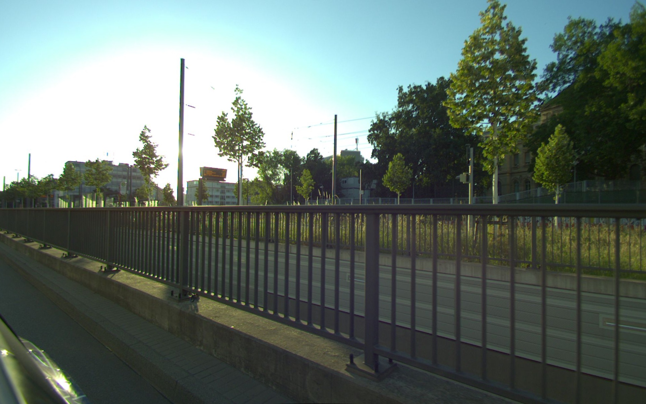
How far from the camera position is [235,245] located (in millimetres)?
11825

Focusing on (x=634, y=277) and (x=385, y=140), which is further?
(x=385, y=140)

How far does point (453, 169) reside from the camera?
50.1 meters

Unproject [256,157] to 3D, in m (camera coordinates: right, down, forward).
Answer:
(-2.79, -1.90, 15.26)

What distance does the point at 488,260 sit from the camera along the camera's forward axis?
24.9 feet

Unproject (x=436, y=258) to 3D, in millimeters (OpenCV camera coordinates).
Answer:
(2911, 1383, 8273)

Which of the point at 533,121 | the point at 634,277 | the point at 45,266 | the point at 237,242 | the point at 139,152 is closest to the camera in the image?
the point at 634,277

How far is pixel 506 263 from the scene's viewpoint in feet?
22.5

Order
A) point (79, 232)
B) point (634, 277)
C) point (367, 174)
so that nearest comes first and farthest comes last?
point (634, 277) → point (79, 232) → point (367, 174)

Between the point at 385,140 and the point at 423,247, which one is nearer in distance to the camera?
the point at 423,247

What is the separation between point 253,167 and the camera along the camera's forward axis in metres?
15.3

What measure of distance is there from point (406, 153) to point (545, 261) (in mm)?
44420

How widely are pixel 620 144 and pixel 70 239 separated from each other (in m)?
36.8

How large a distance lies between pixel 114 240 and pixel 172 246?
33.4 feet

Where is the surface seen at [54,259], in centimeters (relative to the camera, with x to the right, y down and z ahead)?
(-545, 117, 695)

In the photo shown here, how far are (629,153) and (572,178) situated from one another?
80.8 feet

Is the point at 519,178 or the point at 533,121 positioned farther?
the point at 519,178

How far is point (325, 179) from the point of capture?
78.8 metres

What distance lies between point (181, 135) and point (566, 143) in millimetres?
21306

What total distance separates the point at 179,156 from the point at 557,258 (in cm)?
1807

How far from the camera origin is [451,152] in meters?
42.5

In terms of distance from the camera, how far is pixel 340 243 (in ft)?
31.9

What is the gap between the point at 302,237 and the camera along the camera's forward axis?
34.1 ft
